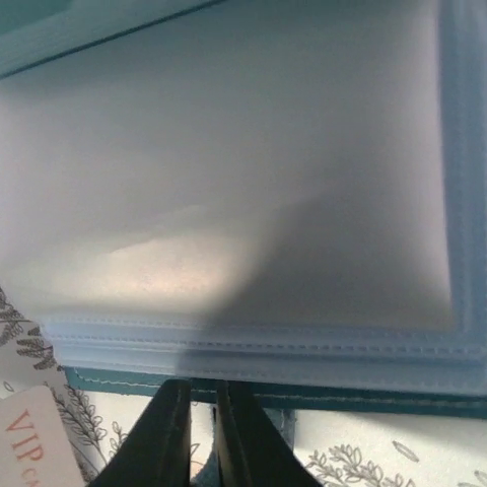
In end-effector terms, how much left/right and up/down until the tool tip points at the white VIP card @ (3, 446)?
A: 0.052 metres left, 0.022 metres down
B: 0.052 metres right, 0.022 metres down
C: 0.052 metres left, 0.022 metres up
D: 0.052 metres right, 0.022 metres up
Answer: A
